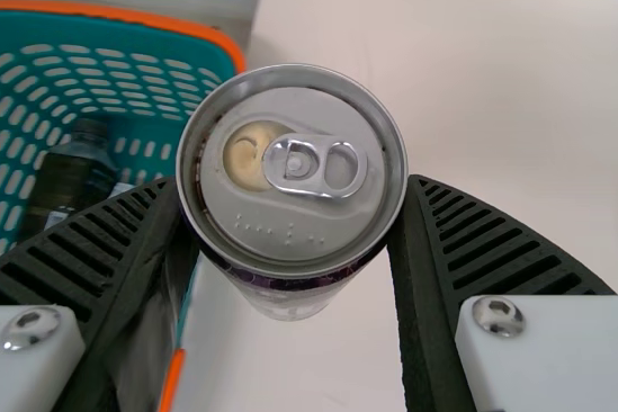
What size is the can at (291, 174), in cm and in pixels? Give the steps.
Actual size ≈ 5.9 cm
Endpoints: (208, 258), (372, 95)
Size in the image = sqrt((372 - 208)^2 + (258 - 95)^2) = 231 px
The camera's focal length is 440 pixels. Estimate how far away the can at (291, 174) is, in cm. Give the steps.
Distance = focal length * actual size / size in the image = 440 * 5.9 / 231 = 11.2 cm
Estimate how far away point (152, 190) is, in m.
0.11
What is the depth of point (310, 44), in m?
0.43
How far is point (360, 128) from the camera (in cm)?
11.6
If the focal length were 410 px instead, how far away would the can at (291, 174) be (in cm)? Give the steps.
Distance = focal length * actual size / size in the image = 410 * 5.9 / 231 = 10.5 cm
